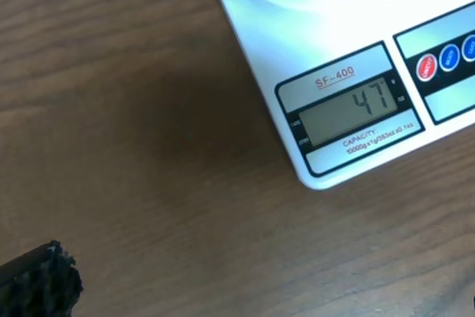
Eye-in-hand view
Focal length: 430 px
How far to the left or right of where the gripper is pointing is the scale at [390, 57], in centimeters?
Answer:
right 6.2 cm
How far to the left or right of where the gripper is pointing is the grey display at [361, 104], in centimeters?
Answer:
right 4.5 cm
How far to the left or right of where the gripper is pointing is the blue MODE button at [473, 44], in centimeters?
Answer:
right 10.9 cm
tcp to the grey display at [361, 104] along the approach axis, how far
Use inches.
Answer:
5.7 in
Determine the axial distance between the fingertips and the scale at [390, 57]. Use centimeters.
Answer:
16.1 cm
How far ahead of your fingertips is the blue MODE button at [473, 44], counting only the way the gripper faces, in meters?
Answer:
0.166 m
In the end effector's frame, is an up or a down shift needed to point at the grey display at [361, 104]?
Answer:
down
